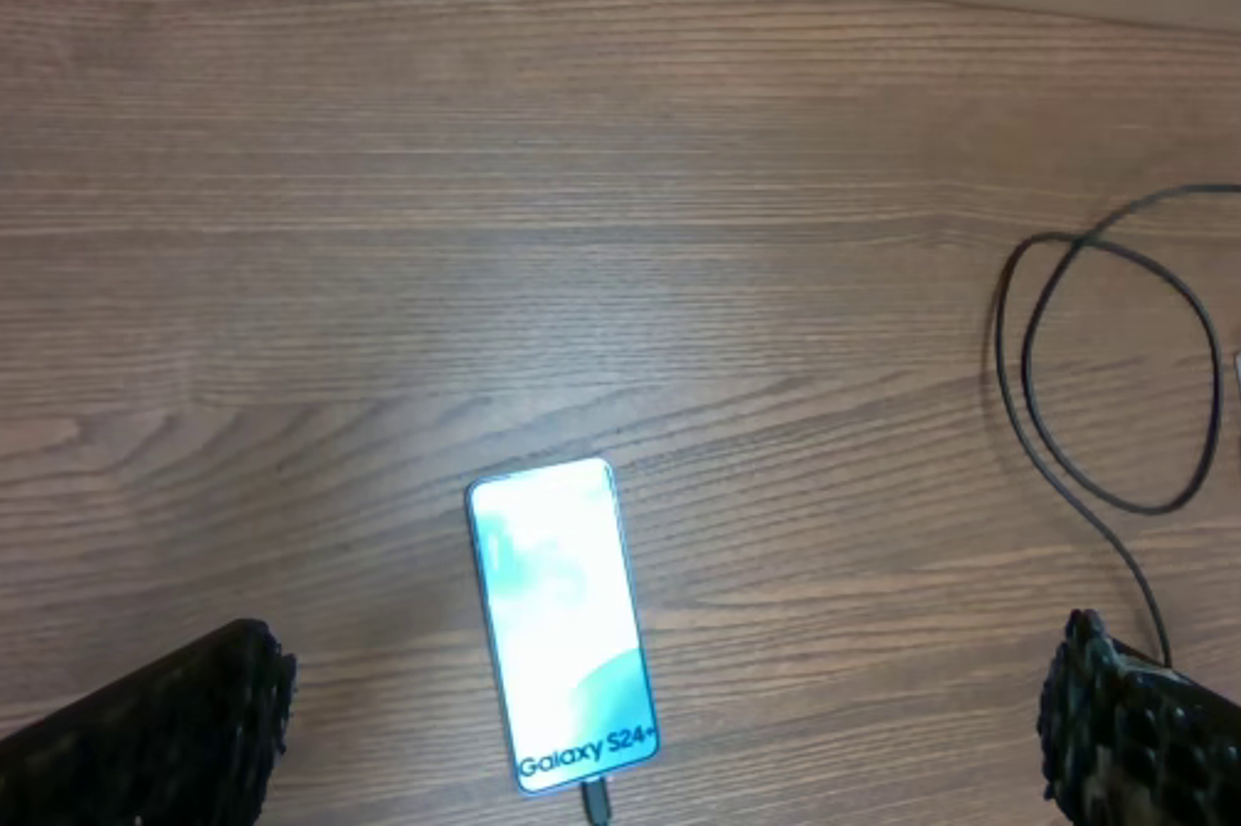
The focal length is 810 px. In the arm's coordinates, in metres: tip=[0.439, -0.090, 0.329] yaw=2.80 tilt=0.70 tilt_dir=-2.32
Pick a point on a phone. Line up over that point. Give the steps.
Phone: at (558, 617)
Spot straight below the gripper: (467, 554)
Gap right in the picture ≈ 0.047 m
Gap up in the picture ≈ -0.031 m
Picture right, in the arm's axes = (cos(yaw), sin(yaw)) = (cos(2.80), sin(2.80)) = (-0.942, 0.335)
Picture up, in the arm's axes = (-sin(yaw), cos(yaw)) = (-0.335, -0.942)
Move = gap right × picture right + gap up × picture up = 0.047 × (-0.942, 0.335) + (-0.031) × (-0.335, -0.942) = (-0.034, 0.045) m
Goal = tip + move = (0.439, -0.090) + (-0.034, 0.045) = (0.405, -0.045) m
Length of the move = √((-0.034)² + 0.045²) = 0.056 m
Already lined up (within 0.02 m)? 0.056 ≥ 0.02, so no
